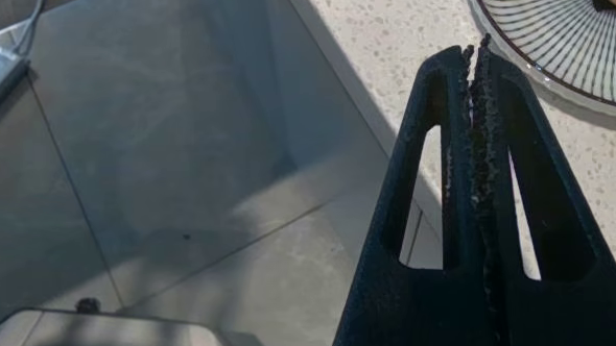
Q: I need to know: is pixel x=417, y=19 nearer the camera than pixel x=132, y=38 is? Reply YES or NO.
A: YES.
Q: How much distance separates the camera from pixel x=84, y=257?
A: 118 cm.
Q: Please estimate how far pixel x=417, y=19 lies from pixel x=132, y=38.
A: 106 cm.
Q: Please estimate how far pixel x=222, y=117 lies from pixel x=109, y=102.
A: 21 cm.
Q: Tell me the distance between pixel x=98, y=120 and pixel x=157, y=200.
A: 19 cm.
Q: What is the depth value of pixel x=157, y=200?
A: 121 cm.
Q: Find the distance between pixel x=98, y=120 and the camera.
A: 126 cm.
